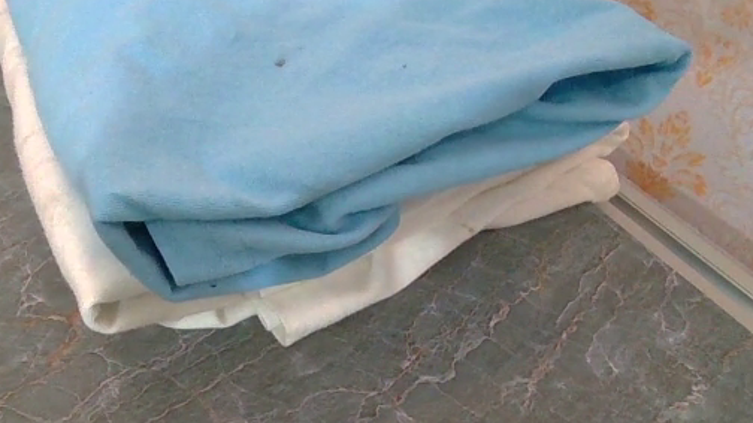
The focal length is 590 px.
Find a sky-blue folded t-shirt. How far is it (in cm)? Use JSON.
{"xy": [311, 94], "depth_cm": 17.1}
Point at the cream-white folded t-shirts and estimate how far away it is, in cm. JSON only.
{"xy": [431, 251], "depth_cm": 21.7}
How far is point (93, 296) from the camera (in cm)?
15.3
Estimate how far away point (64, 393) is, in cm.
18.6
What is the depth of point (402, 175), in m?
0.157
